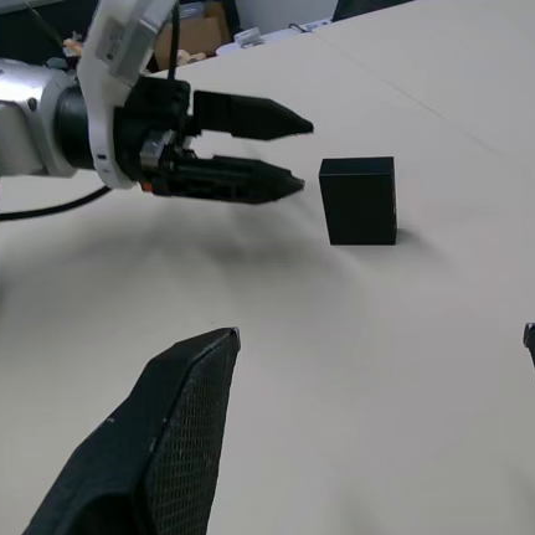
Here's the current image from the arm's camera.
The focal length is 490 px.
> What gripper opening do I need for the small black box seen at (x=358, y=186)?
1.7 inches.
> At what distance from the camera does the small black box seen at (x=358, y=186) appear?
11.6 inches.
